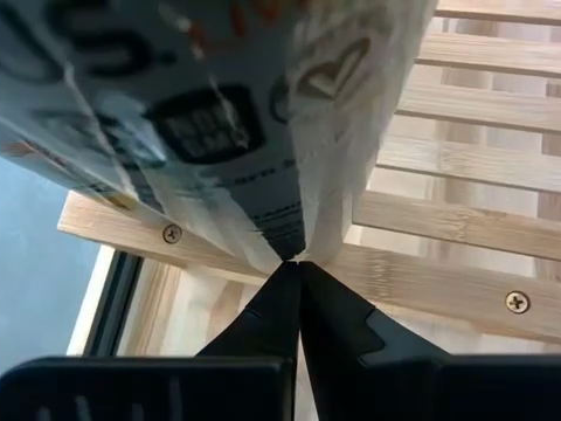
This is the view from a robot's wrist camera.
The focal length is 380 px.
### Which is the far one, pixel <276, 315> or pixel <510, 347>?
Pixel <510, 347>.

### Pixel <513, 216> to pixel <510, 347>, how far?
0.191 m.

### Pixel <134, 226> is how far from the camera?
0.166 m.

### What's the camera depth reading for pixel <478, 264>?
0.147 m.

